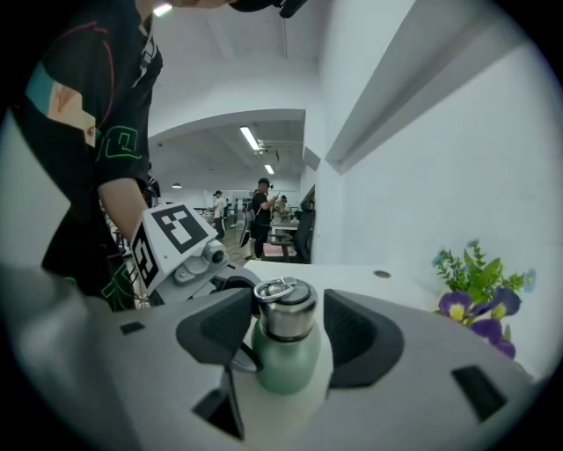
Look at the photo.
- Nearer to camera: the spot at pixel (233, 228), or the spot at pixel (229, 343)?
- the spot at pixel (229, 343)
- Nearer to camera: the spot at pixel (366, 139), or the spot at pixel (392, 130)?
- the spot at pixel (392, 130)
- Nearer to camera: the spot at pixel (230, 298), or the spot at pixel (171, 220)?
- the spot at pixel (230, 298)
- The spot at pixel (392, 130) to the spot at pixel (366, 139), how far?
- around 0.255 meters
